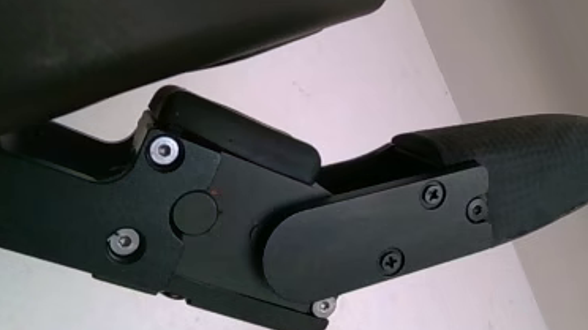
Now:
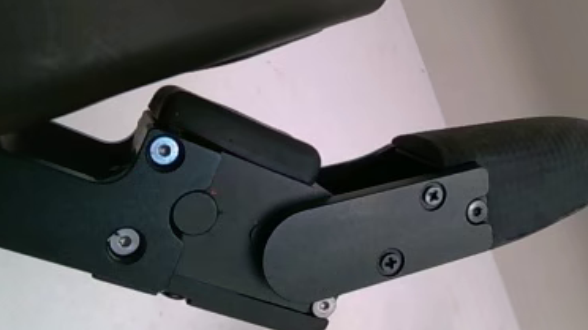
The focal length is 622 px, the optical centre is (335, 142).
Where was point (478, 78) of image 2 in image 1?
[502, 99]
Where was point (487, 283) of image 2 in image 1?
[521, 302]
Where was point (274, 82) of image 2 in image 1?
[301, 103]
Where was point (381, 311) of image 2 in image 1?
[413, 326]
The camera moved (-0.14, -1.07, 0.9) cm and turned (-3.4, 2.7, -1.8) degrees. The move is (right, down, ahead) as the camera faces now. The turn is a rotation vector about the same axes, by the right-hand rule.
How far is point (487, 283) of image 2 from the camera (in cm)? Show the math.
Match in image 1: (521, 302)
Lens distortion: small
Without the rotation = (521, 302) rotated by (3.4, -2.7, 1.8) degrees = (483, 267)
Disparity in y = 267 - 283 = -16 px
Pixels from centre = 267 - 142 = 125 px
Depth = (focal length * move down - pixels from centre * move ahead) / disparity = (622 * (-1.07) - 125 * 0.9) / (-16) = (-665.54 - 112.5) / (-16) = -778.04 / (-16) = 48.6 cm
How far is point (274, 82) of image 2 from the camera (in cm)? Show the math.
Match in image 1: (301, 103)
Lens distortion: small
Without the rotation = (301, 103) rotated by (3.4, -2.7, 1.8) degrees = (273, 64)
Disparity in y = 64 - 82 = -18 px
Pixels from centre = 64 - 142 = -78 px
Depth = (focal length * move down - pixels from centre * move ahead) / disparity = (622 * (-1.07) - (-78) * 0.9) / (-18) = (-665.54 - (-70.2)) / (-18) = -595.34 / (-18) = 33.1 cm
